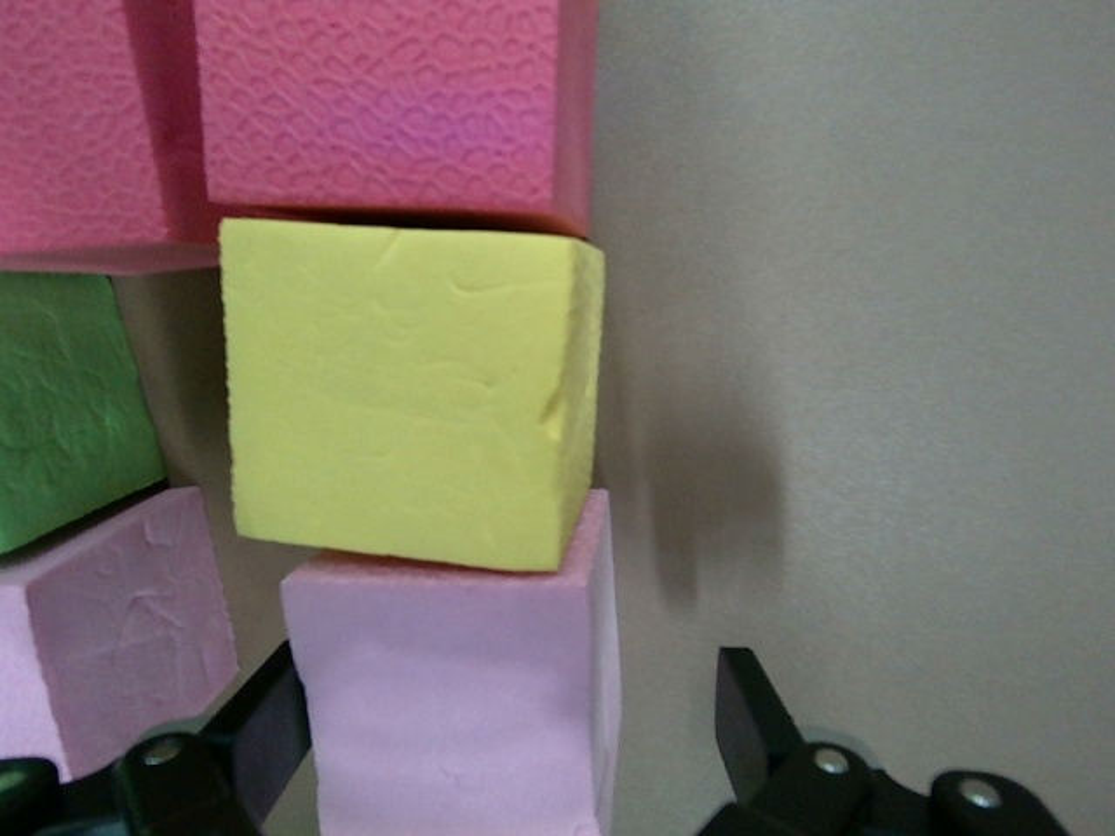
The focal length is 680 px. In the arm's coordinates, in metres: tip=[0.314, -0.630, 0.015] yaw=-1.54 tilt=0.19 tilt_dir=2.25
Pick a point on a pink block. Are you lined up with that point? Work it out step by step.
Pink block: pixel (462, 687)
Spot straight below the gripper: (520, 680)
Offset right in the picture: about -0.002 m
Offset up in the picture: about 0.020 m
Picture right, in the arm's axes = (cos(yaw), sin(yaw)) = (cos(-1.54), sin(-1.54)) = (0.031, -1.000)
Picture up, in the arm's axes = (-sin(yaw), cos(yaw)) = (1.000, 0.031)
Move = offset right * picture right + offset up * picture up = -0.002 * (0.031, -1.000) + 0.020 * (1.000, 0.031) = (0.020, 0.003) m
Target = tip + move = (0.314, -0.630) + (0.020, 0.003) = (0.334, -0.627) m
Length of the move = sqrt(0.020^2 + 0.003^2) = 0.02022 m
Lined up (within 0.02 m)? 0.02022 >= 0.02, so no
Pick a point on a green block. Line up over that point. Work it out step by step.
Green block: pixel (79, 444)
Spot straight below the gripper: (520, 680)
Offset right in the picture: about -0.105 m
Offset up in the picture: about 0.058 m
Picture right, in the arm's axes = (cos(yaw), sin(yaw)) = (cos(-1.54), sin(-1.54)) = (0.031, -1.000)
Picture up, in the arm's axes = (-sin(yaw), cos(yaw)) = (1.000, 0.031)
Move = offset right * picture right + offset up * picture up = -0.105 * (0.031, -1.000) + 0.058 * (1.000, 0.031) = (0.055, 0.107) m
Target = tip + move = (0.314, -0.630) + (0.055, 0.107) = (0.369, -0.523) m
Length of the move = sqrt(0.055^2 + 0.107^2) = 0.120 m
Lined up already (within 0.02 m)? 0.120 >= 0.02, so no
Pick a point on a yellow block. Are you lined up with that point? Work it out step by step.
Yellow block: pixel (412, 366)
Spot straight below the gripper: (520, 680)
Offset right in the picture: about -0.009 m
Offset up in the picture: about 0.080 m
Picture right, in the arm's axes = (cos(yaw), sin(yaw)) = (cos(-1.54), sin(-1.54)) = (0.031, -1.000)
Picture up, in the arm's axes = (-sin(yaw), cos(yaw)) = (1.000, 0.031)
Move = offset right * picture right + offset up * picture up = -0.009 * (0.031, -1.000) + 0.080 * (1.000, 0.031) = (0.080, 0.011) m
Target = tip + move = (0.314, -0.630) + (0.080, 0.011) = (0.394, -0.619) m
Length of the move = sqrt(0.080^2 + 0.011^2) = 0.081 m
Lined up (within 0.02 m)? 0.081 >= 0.02, so no
